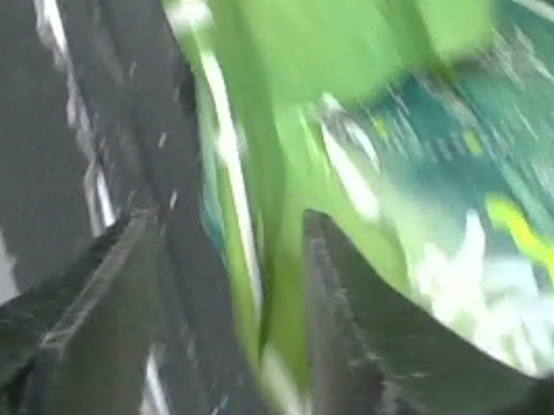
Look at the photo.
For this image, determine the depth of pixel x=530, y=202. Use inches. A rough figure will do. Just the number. 7
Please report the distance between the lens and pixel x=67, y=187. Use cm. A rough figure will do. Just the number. 34
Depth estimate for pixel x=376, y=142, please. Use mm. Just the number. 181
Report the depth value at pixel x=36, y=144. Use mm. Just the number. 343
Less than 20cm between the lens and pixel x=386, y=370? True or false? True
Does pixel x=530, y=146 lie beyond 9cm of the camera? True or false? True
